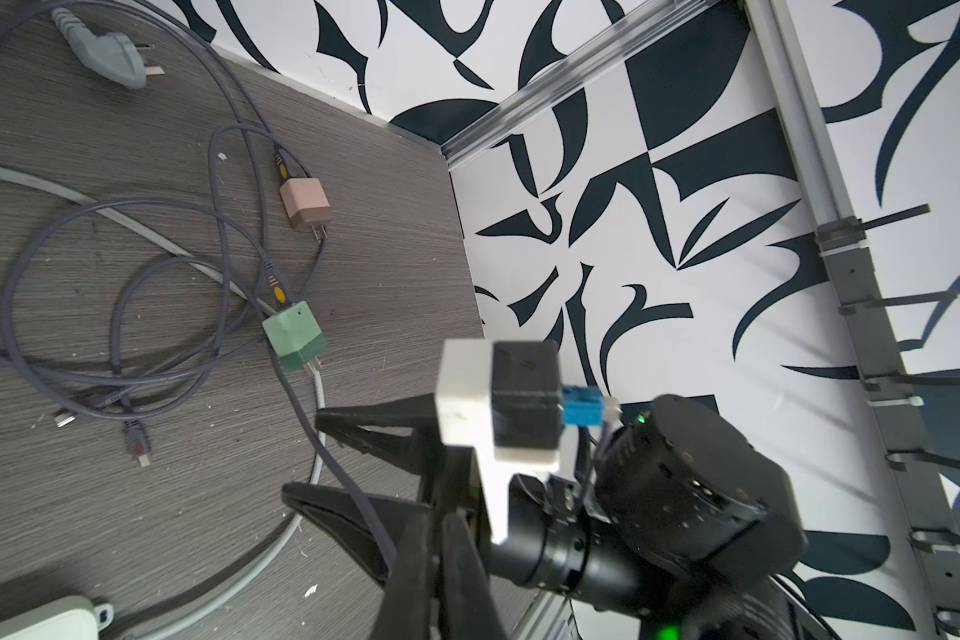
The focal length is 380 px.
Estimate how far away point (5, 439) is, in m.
0.223
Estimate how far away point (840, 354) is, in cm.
43.3
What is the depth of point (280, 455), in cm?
34.5
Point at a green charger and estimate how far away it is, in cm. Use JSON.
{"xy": [293, 332], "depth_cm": 34.3}
